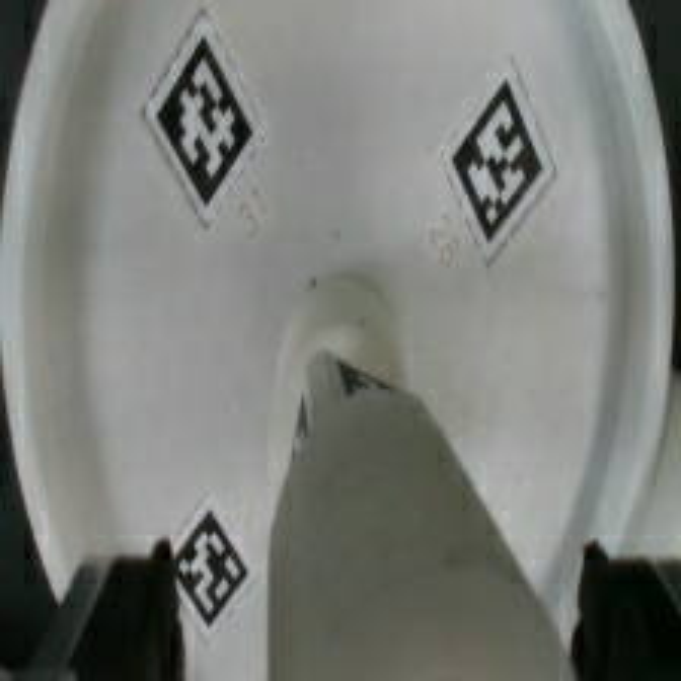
**Question:** camera to the disc at pixel (335, 168) distance pls
**Answer:** The depth is 14.9cm.

**Question:** I'm wondering how far pixel (582, 500) is from pixel (566, 205).
**Answer:** About 5.9cm apart.

**Question:** Locate the leg with one point.
**Answer:** (390, 518)

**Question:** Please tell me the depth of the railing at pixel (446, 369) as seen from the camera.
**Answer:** I don't see any railing in this image.

